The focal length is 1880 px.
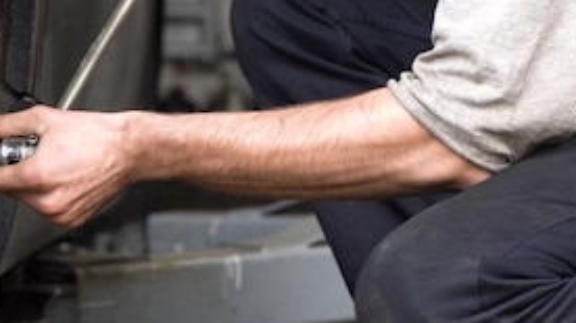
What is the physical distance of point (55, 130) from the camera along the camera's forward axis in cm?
190

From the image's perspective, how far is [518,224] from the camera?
2.00 metres

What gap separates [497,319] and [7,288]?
1137mm

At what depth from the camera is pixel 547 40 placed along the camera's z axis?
1.91 m

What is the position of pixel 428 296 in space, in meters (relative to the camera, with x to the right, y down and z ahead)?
(0.15, 0.14, 2.00)

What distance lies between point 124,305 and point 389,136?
1.15 meters

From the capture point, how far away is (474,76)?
192 centimetres

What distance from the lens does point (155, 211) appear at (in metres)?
4.12

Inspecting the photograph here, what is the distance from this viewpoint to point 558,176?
2.05 meters

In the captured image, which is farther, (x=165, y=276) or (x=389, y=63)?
(x=165, y=276)

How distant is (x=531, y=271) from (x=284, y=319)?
1473mm

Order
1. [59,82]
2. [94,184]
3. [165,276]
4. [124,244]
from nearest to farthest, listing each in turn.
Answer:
1. [94,184]
2. [59,82]
3. [165,276]
4. [124,244]

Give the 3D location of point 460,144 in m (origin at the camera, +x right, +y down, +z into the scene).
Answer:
(0.18, -0.02, 2.02)

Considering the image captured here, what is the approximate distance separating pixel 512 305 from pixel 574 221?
0.12 m

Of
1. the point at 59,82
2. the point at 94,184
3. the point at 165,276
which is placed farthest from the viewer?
the point at 165,276

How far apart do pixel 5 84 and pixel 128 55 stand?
0.77 m

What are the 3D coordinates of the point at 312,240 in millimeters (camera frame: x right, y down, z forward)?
(45, 149, 3525)

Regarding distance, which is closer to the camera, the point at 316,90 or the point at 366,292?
the point at 366,292

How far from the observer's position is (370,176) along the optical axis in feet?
6.69

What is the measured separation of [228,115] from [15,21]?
314mm

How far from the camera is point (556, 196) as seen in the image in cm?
202

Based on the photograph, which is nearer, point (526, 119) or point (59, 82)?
point (526, 119)

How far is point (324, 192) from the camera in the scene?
2.07 m
